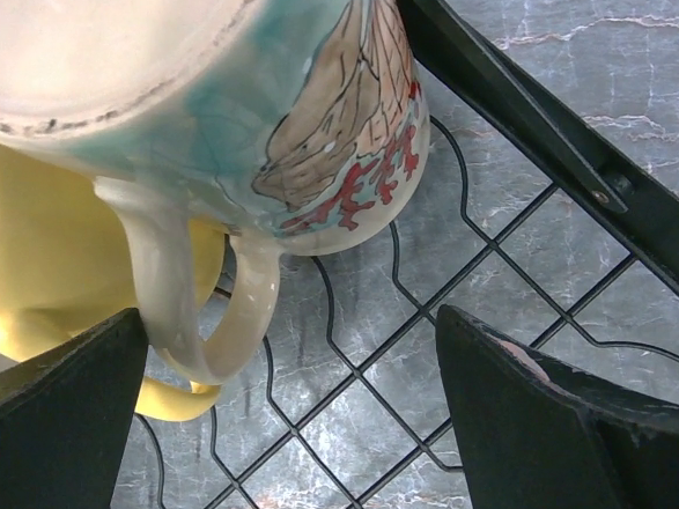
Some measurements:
Question: Estimate the camera's range to the pale yellow mug @ [17, 244].
Answer: Approximately 12 centimetres

Question: Distance of point [68, 220] from the lens?
Answer: Approximately 13 centimetres

Question: How far does point [356, 237] lie from the point of view of this shot?
Answer: Approximately 18 centimetres

Question: i need the depth for the teal-and-cream painted mug @ [283, 105]
Answer: Approximately 8 centimetres

Question: Tell me the distance from the viewpoint to point [222, 485].
Answer: Approximately 22 centimetres

Question: At what distance from the camera does point [556, 255] appear?
Answer: Approximately 21 centimetres

Question: i need the depth for point [582, 198]
Answer: Approximately 18 centimetres

Question: What distance separates point [595, 319] from the camera?
Answer: Approximately 20 centimetres

